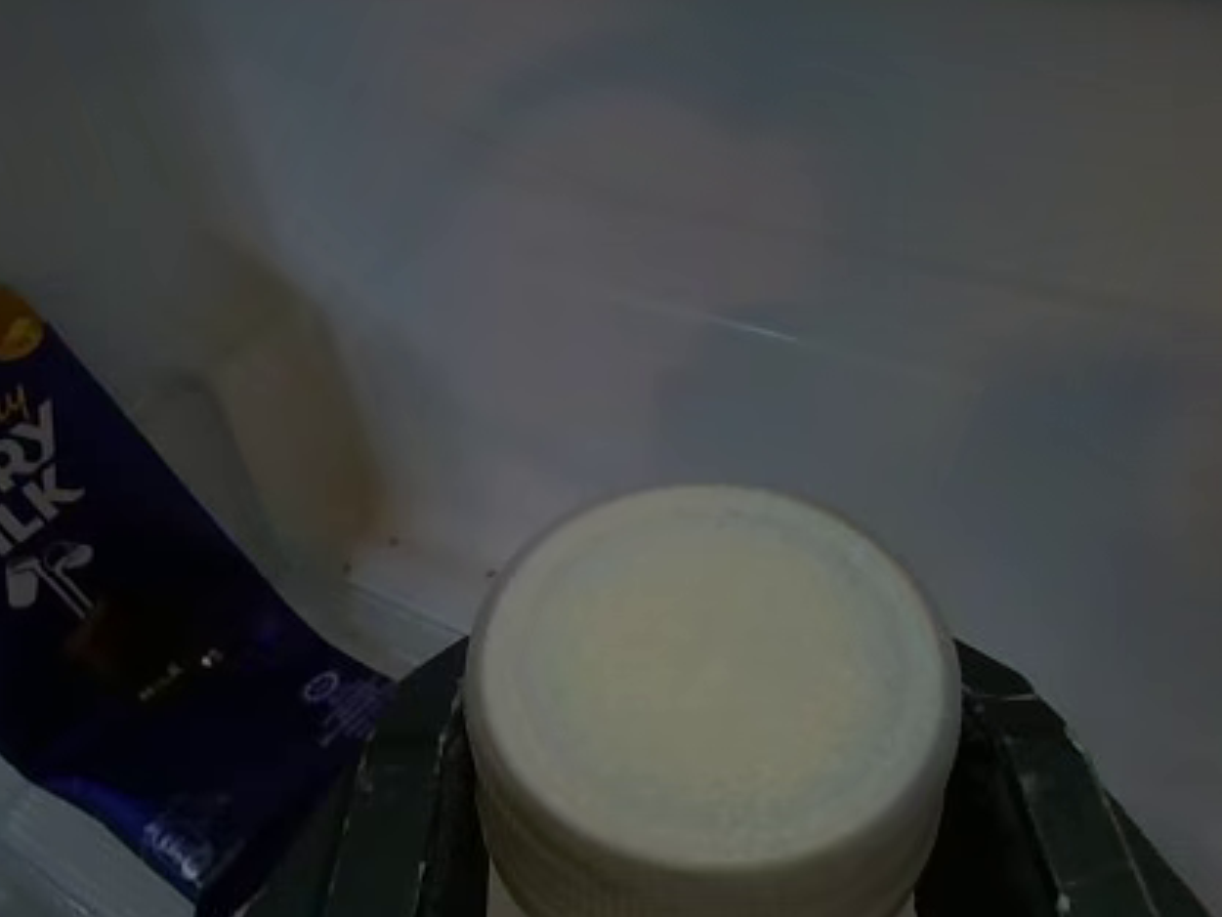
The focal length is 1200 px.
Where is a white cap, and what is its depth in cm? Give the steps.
Pixel: (716, 689)
Opposite edges: (473, 739), (956, 739)
Size in the image = 956 - 473 = 483 px
Actual size ≈ 3.3 cm
Depth = focal length × actual size / size in the image = 1200 × 3.3 / 483 = 8.2 cm
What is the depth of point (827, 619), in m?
0.09
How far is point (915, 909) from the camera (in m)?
0.10
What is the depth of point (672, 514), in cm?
9.6
